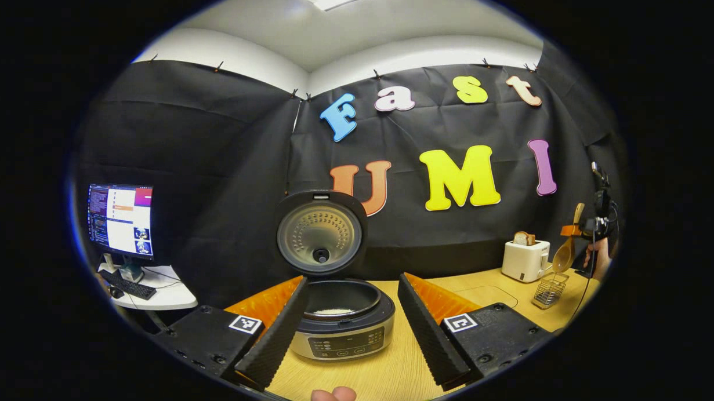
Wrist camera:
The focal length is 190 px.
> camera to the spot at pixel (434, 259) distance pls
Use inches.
~26.7 inches
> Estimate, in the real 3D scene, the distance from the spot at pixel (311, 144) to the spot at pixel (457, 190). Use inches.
~33.5 inches
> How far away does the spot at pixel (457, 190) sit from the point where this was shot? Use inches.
~25.8 inches
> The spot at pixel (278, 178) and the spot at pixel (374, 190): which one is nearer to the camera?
the spot at pixel (374, 190)
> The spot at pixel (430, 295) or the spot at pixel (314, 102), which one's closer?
the spot at pixel (430, 295)
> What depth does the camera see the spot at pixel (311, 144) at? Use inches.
~41.0 inches
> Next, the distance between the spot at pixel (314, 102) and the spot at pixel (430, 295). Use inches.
~54.2 inches
